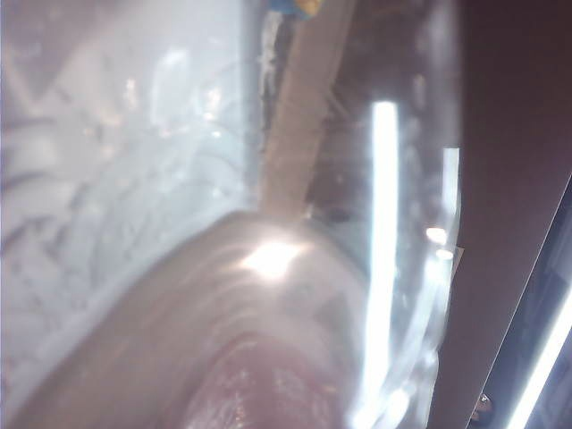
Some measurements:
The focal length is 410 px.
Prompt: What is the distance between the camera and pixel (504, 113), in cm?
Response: It's roughly 48.3 centimeters from the lens.

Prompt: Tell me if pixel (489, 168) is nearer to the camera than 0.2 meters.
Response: no

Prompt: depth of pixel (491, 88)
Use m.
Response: 0.483 meters, roughly.

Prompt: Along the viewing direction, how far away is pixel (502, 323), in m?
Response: About 0.523 meters from the camera.

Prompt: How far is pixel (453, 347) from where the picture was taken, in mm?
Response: 541 millimeters from the camera.

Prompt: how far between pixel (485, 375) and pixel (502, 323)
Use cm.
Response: ~7.8 centimeters

